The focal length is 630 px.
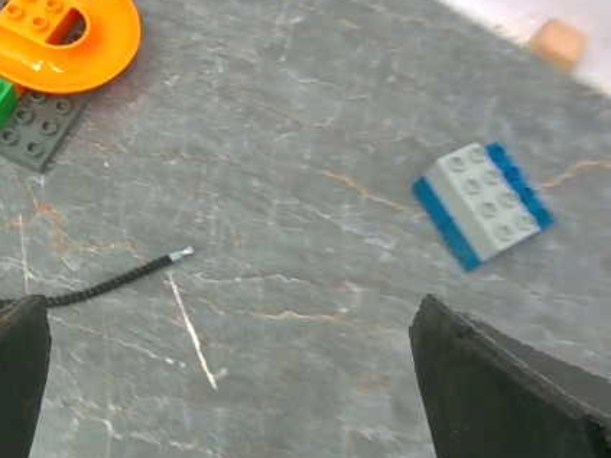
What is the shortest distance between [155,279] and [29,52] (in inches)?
5.92

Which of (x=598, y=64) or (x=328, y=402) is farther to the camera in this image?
(x=598, y=64)

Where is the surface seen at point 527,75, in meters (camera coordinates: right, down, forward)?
(0.160, -0.112, 0.475)

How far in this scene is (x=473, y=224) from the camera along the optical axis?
1.217 ft

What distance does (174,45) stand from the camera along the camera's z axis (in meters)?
0.404

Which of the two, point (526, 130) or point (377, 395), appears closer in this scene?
point (377, 395)

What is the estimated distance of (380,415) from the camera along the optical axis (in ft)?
1.136

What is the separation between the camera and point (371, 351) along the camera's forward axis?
1.178 feet

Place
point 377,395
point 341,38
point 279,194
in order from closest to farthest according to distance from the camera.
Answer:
point 377,395, point 279,194, point 341,38

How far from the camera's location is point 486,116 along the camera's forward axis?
0.450 metres

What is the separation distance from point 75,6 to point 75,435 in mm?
245

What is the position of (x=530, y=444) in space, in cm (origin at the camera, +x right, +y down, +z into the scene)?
(3.2, 3.1, 9.3)

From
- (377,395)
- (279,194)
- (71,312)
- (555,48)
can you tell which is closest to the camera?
(71,312)

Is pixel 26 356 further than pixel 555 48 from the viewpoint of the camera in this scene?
No

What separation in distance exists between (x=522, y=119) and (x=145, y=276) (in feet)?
0.941

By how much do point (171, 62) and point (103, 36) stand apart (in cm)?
5.0

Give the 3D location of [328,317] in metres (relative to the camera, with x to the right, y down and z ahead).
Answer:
(0.012, 0.050, 0.360)

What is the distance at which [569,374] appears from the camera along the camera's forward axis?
0.099 metres

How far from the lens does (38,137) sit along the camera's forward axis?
13.51 inches

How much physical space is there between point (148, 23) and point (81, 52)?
66mm

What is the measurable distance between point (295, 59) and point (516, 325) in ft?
0.725

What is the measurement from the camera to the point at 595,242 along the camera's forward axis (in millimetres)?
432

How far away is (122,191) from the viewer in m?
0.355
